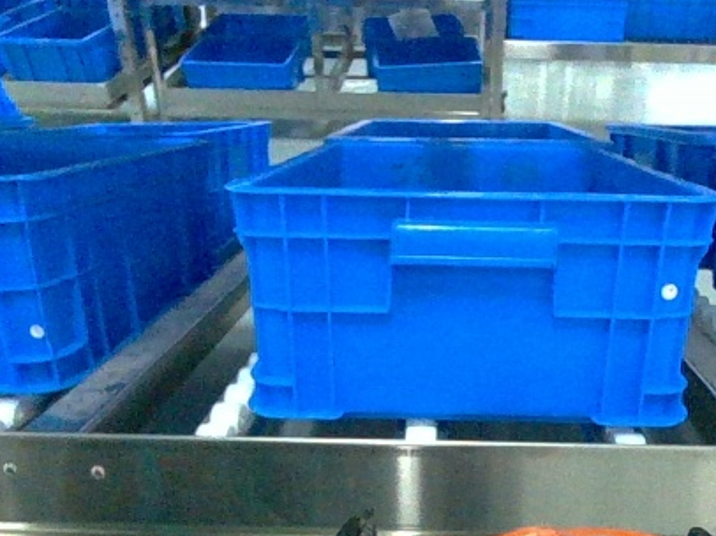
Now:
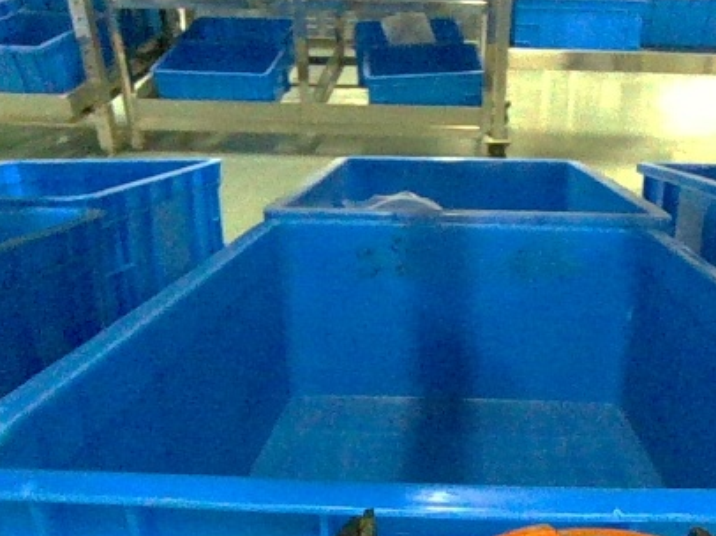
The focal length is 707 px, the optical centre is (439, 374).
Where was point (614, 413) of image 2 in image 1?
hidden
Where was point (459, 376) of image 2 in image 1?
hidden
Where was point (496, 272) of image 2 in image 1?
[489, 180]
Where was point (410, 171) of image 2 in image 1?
[422, 130]
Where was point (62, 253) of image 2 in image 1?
[187, 163]
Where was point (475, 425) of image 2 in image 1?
hidden
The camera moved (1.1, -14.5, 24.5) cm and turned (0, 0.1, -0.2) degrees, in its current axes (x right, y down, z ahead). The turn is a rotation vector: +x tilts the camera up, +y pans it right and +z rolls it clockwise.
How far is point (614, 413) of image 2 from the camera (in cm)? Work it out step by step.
Match in image 1: hidden, so can't triangulate
Depth ≈ 61.4 cm
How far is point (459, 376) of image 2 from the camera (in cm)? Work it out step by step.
Match in image 1: hidden, so can't triangulate
Depth ≈ 62.4 cm
